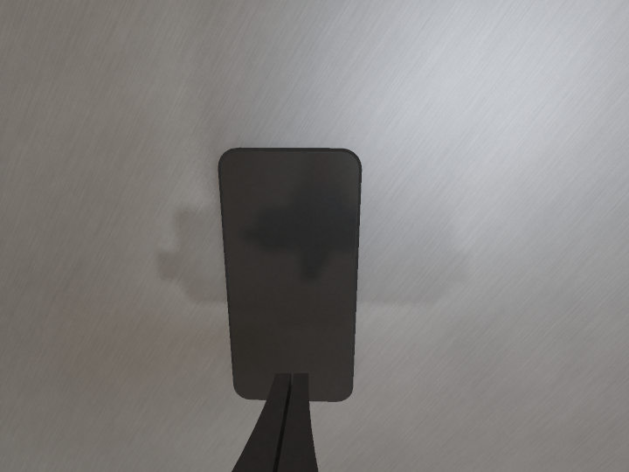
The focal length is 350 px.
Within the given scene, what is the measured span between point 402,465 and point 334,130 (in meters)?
0.21

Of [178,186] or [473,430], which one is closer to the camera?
[178,186]

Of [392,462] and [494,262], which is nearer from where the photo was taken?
[494,262]

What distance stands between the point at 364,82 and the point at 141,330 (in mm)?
179

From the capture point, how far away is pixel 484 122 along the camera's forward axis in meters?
0.16

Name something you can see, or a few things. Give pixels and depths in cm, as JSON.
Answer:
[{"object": "phone", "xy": [291, 266], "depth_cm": 17.8}]

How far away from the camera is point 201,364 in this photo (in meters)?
0.20

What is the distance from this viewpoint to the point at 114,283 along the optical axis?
193mm

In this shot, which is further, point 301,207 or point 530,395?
point 530,395

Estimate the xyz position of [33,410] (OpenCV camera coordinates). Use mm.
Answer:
(-175, 109, 218)

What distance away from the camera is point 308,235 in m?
0.17

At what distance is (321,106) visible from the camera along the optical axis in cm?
16.4

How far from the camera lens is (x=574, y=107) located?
16.1cm

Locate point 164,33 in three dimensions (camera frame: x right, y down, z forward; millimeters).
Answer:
(-67, -91, 158)

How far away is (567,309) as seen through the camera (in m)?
0.19

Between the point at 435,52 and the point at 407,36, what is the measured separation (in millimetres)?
15

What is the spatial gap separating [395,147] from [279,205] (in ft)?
0.20

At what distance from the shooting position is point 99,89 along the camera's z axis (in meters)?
0.17
